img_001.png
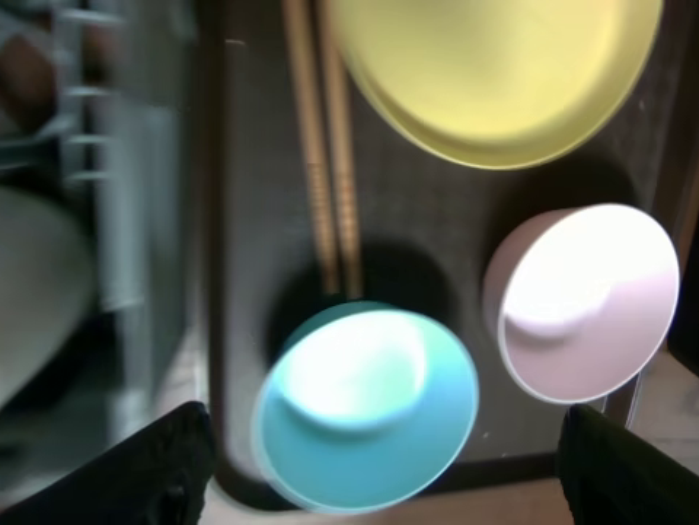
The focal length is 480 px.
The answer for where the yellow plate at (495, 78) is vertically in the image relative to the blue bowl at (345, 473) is up.
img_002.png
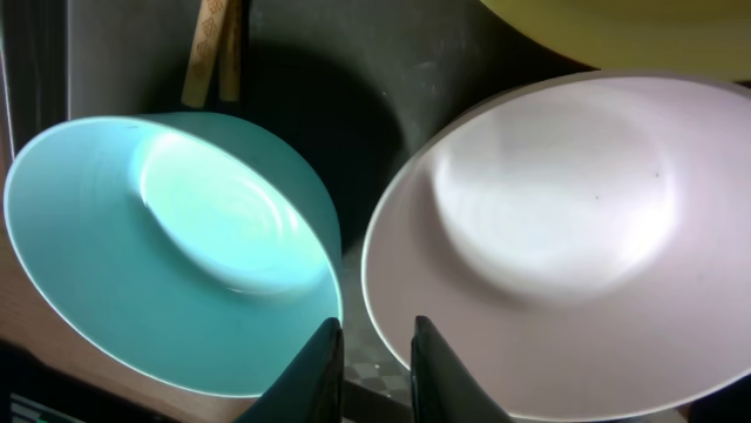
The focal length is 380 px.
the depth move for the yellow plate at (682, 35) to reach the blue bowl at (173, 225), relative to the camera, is farther
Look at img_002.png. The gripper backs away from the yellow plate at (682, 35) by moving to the left.
